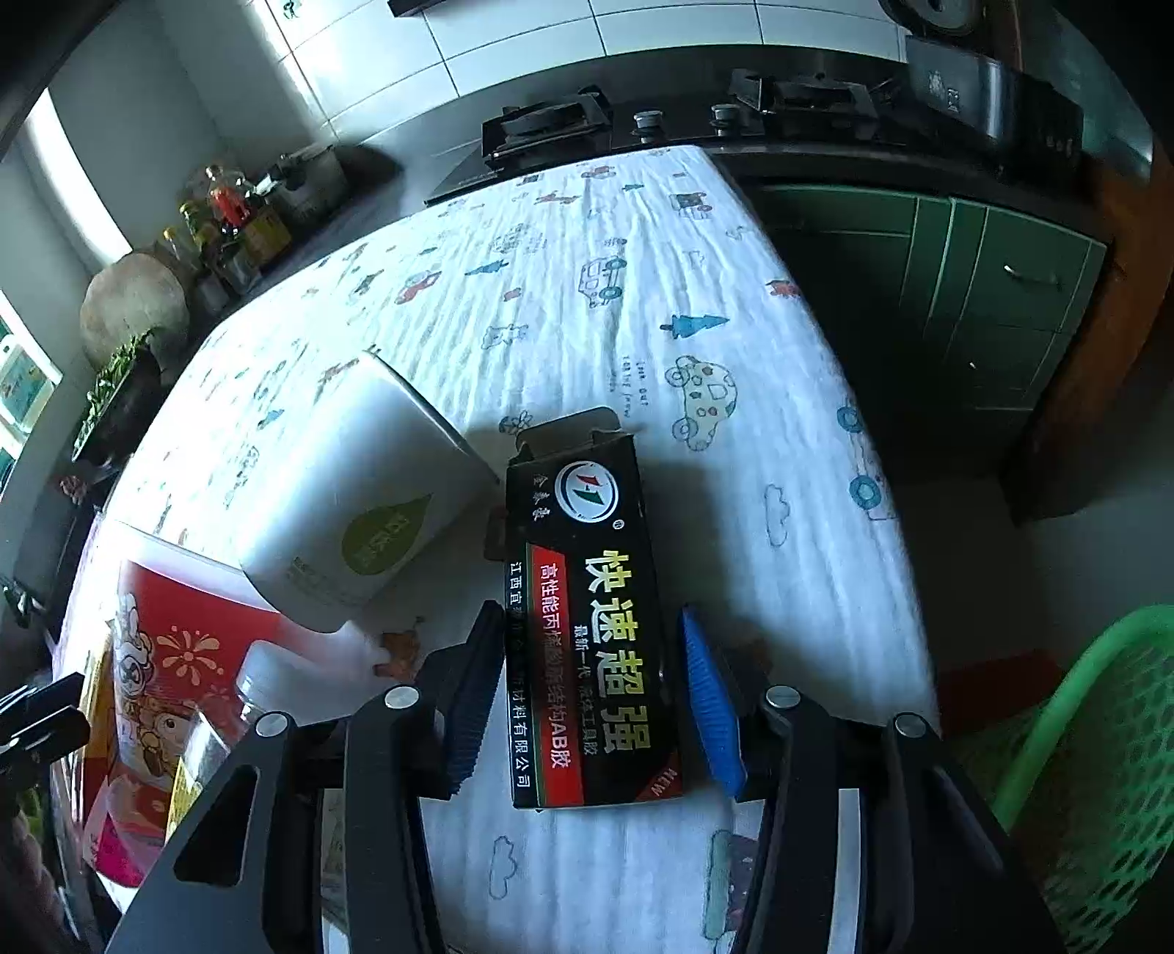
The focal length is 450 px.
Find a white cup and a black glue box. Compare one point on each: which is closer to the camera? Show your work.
White cup: at (376, 475), depth ≈ 12.4 cm
Black glue box: at (593, 720), depth ≈ 10.1 cm
Compare the depths: 10.1 < 12.4
Answer: black glue box
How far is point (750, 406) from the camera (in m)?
0.165
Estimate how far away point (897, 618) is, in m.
0.110
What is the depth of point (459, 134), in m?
0.733
